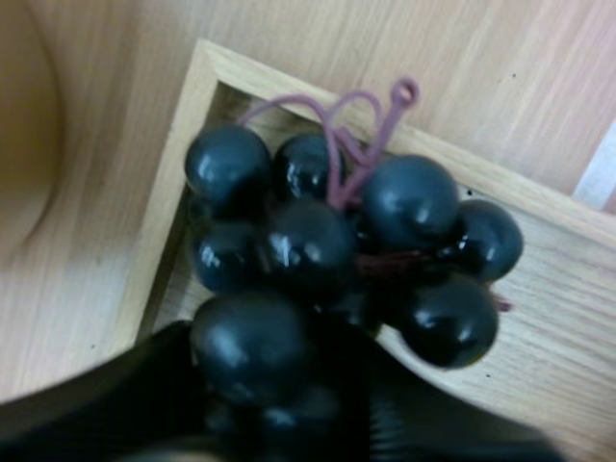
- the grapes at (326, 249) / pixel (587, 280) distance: 10.1 cm
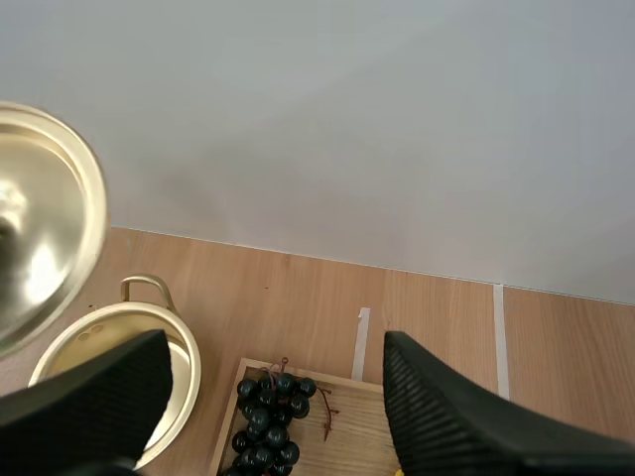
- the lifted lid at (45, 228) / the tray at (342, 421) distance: 32.8 cm
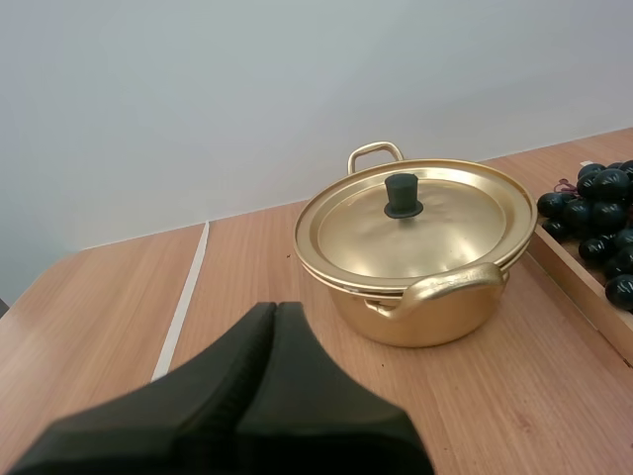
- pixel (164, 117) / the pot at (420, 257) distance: 34.1 cm
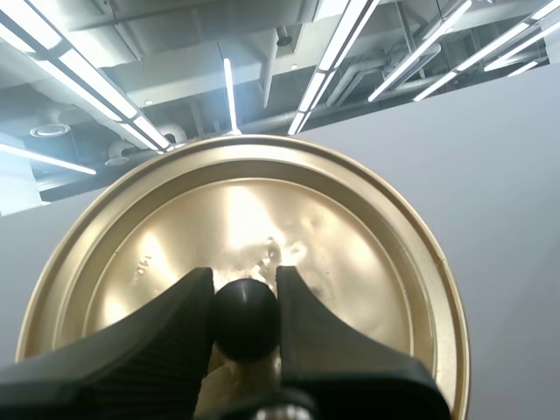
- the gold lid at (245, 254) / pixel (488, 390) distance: 61.2 cm
